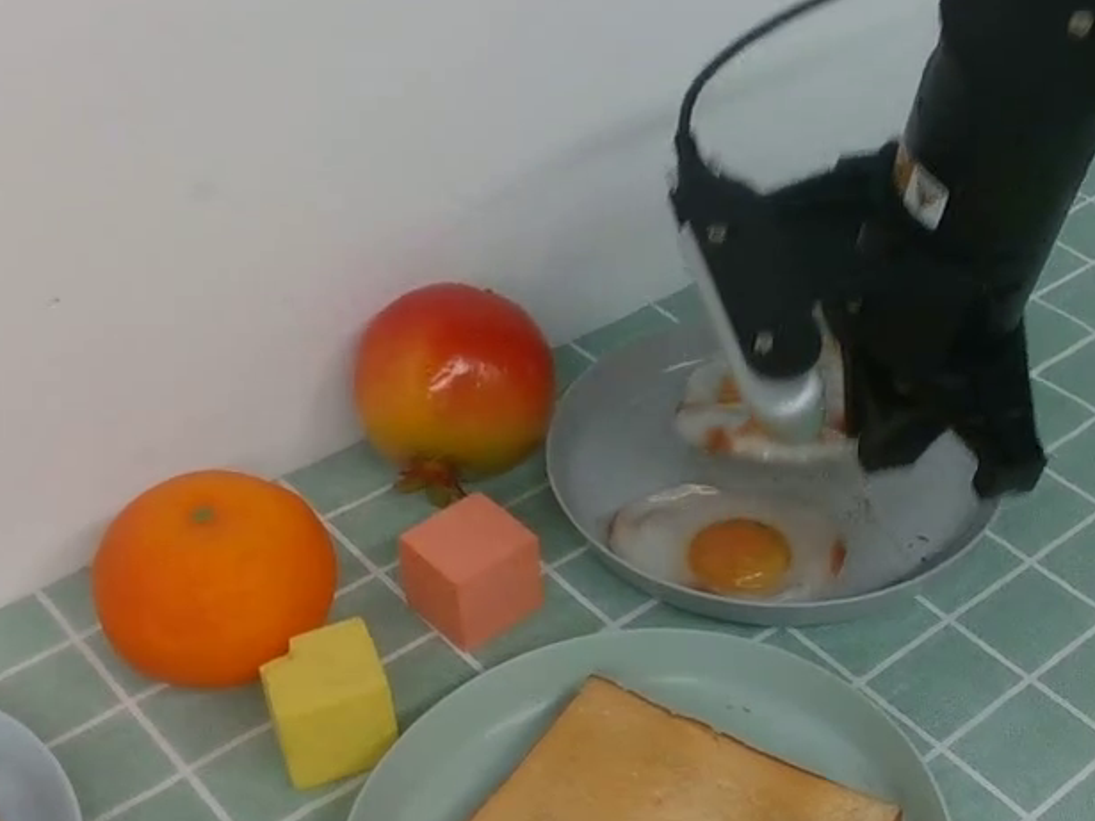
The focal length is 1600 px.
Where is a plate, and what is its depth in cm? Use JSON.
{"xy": [745, 686], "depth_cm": 58.3}
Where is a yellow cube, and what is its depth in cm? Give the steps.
Location: (324, 677)
Opposite edges: (307, 632), (353, 773)
Size in pixels = sqrt((353 - 307)^2 + (773 - 632)^2) = 148 px
Real size ≈ 4.9 cm
Depth = focal length * real size / size in pixels = 1600 * 4.9 / 148 = 53.0 cm
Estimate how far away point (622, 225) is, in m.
0.736
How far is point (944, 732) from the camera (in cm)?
57.7
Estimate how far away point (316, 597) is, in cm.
55.6
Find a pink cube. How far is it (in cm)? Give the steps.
Location: (467, 549)
Opposite edges: (411, 606), (535, 536)
Size in pixels = sqrt((535 - 411)^2 + (606 - 536)^2) = 142 px
Real size ≈ 5.5 cm
Depth = focal length * real size / size in pixels = 1600 * 5.5 / 142 = 62.0 cm
